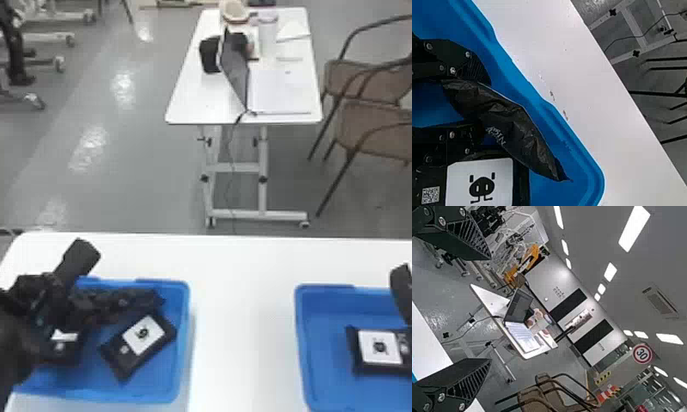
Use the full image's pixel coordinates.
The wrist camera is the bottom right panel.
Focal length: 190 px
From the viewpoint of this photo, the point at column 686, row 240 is 7 feet away.
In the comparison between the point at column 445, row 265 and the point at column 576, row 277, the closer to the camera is the point at column 445, row 265.
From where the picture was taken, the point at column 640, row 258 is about 11 feet away.
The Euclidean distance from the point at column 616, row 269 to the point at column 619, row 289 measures 4 feet.
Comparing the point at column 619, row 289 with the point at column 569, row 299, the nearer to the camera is the point at column 619, row 289.
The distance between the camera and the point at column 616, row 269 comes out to 16 feet.
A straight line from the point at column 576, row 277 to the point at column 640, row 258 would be 18 feet long.
